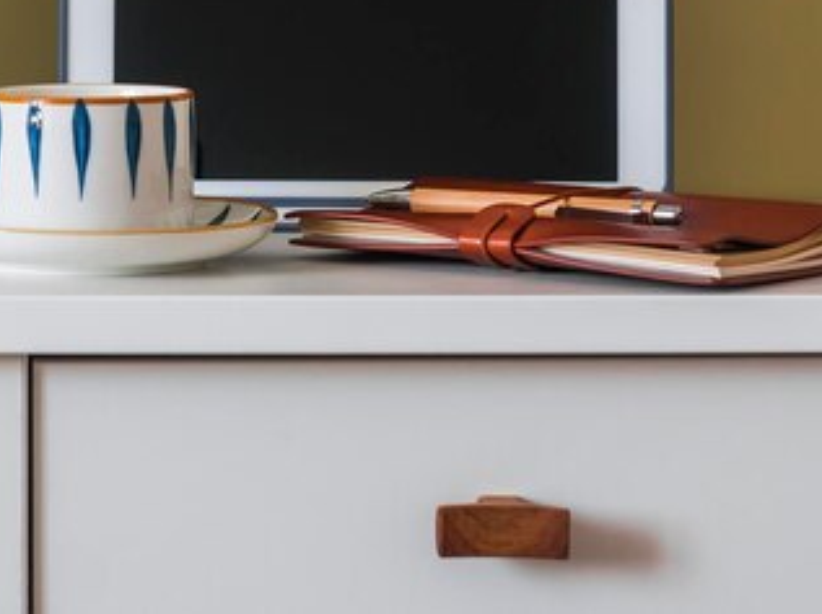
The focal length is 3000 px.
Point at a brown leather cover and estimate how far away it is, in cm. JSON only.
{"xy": [569, 226], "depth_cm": 114.7}
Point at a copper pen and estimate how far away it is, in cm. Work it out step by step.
Position in the image: (535, 200)
Opposite edges: (372, 195), (680, 211)
Size in pixels = sqrt((680 - 372)^2 + (211 - 195)^2) = 308 px
Physical size ≈ 12.1 cm
Depth = focal length * physical size / size in pixels = 3000 * 12.1 / 308 = 117.9 cm
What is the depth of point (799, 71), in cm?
141.8
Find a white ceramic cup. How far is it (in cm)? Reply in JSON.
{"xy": [73, 159], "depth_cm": 113.1}
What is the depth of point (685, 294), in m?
1.098
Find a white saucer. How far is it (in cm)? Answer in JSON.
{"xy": [92, 244], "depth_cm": 111.3}
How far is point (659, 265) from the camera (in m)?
1.103
